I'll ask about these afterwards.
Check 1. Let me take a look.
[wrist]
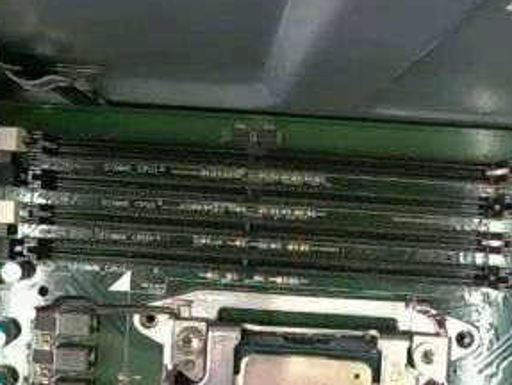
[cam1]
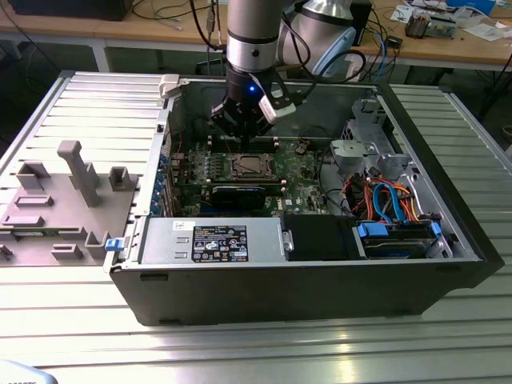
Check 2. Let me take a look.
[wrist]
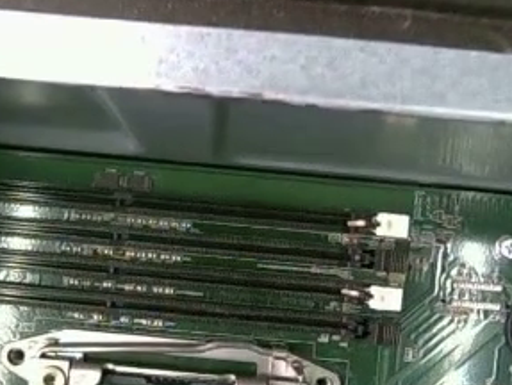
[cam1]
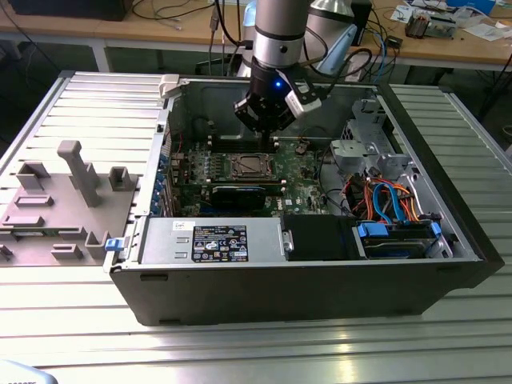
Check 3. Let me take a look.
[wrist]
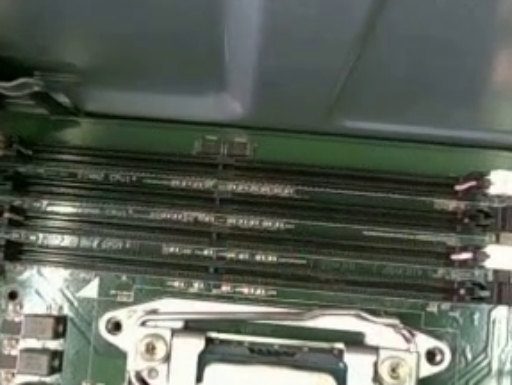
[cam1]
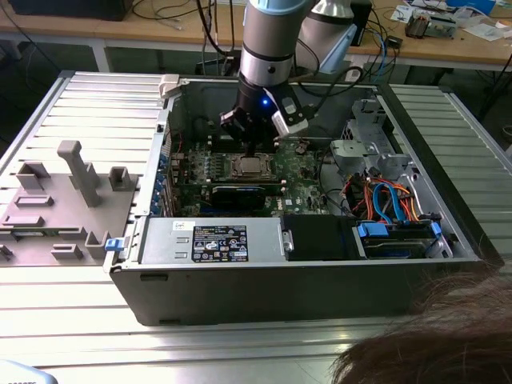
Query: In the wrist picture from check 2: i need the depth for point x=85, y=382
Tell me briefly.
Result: Point x=85, y=382 appears at a camera distance of 8.0 inches.
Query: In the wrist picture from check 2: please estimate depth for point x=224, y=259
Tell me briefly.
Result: From the lens, point x=224, y=259 is about 8.4 inches away.
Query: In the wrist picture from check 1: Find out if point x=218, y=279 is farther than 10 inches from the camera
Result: No
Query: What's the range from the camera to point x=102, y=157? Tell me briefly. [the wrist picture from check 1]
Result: The distance between the lens and point x=102, y=157 is 8.2 inches.
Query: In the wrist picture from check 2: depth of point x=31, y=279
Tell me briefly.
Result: Looking through the camera, point x=31, y=279 is about 8.2 inches away.
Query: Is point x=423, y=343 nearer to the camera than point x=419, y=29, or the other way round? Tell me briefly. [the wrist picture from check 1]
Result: Of point x=419, y=29 and point x=423, y=343, nearest the camera position is point x=419, y=29.
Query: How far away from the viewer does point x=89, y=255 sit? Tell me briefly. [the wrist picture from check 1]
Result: The depth of point x=89, y=255 is 8.1 inches.
